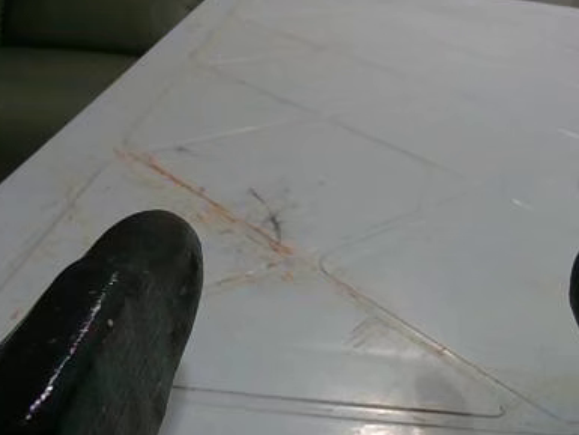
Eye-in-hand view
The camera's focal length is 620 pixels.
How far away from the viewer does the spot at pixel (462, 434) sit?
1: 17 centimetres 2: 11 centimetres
1
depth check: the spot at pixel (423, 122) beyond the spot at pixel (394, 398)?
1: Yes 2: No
1
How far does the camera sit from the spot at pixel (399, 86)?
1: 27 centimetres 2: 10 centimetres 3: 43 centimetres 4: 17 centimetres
3
